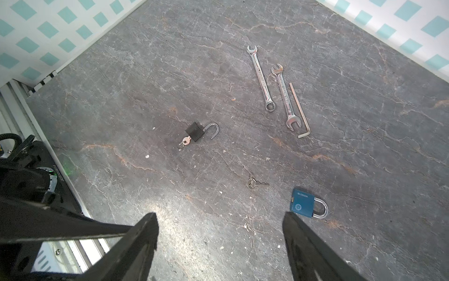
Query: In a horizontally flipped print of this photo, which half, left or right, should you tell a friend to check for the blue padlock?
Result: left
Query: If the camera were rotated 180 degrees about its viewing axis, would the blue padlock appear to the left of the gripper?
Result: yes
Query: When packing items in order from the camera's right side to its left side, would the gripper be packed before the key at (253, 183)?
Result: no
